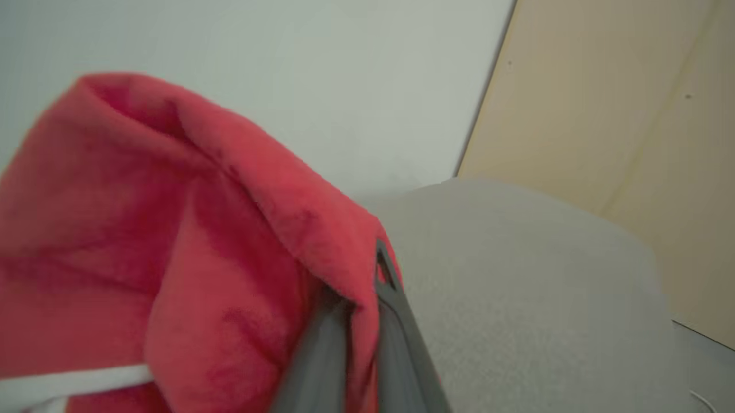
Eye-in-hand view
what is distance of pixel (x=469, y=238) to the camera 366 mm.
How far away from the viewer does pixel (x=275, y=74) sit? 486 mm.
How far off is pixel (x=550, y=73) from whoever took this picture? 822 mm.
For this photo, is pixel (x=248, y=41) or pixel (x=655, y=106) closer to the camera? Pixel (x=248, y=41).
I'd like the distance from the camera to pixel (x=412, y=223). 378 mm.
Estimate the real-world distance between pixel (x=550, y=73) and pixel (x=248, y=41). 856 mm.
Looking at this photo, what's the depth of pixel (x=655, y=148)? 803 mm.
